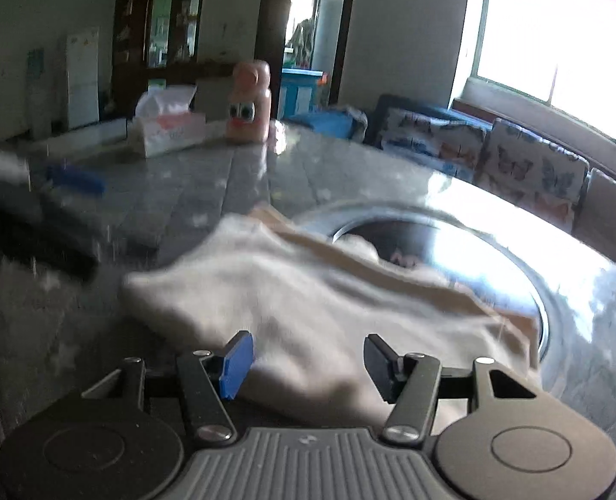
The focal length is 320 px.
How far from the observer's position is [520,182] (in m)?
1.39

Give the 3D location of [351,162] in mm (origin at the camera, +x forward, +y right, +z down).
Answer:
(532, 75, -151)

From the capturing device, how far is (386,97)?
181.5 centimetres

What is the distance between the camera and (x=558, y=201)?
1286mm

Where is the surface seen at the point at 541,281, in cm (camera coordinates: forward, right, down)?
(30.4, 27.8, 3.4)

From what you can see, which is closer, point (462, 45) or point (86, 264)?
point (86, 264)

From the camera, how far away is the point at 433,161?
5.154ft

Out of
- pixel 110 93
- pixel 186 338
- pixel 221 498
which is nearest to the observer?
pixel 221 498

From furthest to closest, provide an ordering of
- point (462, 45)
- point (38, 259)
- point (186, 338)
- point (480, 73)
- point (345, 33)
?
1. point (480, 73)
2. point (345, 33)
3. point (462, 45)
4. point (186, 338)
5. point (38, 259)

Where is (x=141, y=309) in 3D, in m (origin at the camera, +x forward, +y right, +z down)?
(0.172, -0.100, 0.035)

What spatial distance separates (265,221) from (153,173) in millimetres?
231

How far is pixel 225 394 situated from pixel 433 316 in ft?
0.57

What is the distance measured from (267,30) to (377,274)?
2.76m

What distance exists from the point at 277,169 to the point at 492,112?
201.6 centimetres

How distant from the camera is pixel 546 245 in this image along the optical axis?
387mm

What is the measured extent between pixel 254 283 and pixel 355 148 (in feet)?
1.59

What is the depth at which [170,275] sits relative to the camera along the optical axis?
0.19 m

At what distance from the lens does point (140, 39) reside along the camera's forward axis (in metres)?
3.28

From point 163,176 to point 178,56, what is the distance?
2970 mm

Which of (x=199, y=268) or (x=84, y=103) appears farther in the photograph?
(x=84, y=103)

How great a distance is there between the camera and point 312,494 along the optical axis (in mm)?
38

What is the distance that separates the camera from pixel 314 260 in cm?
25.0

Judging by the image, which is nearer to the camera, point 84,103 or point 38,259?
point 38,259
